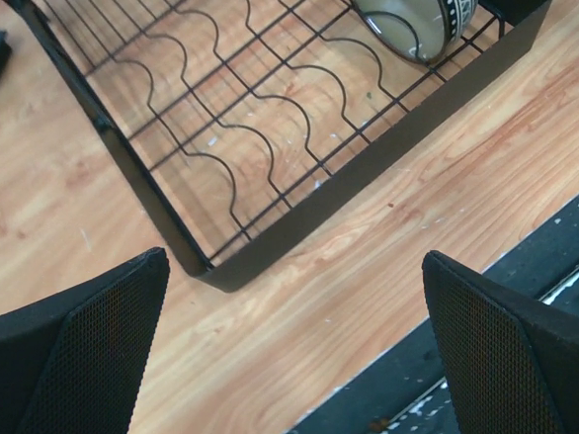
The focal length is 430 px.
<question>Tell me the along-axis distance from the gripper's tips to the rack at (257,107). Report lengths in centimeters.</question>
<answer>Approx. 21.0 centimeters</answer>
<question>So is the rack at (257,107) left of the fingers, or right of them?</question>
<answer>Left</answer>
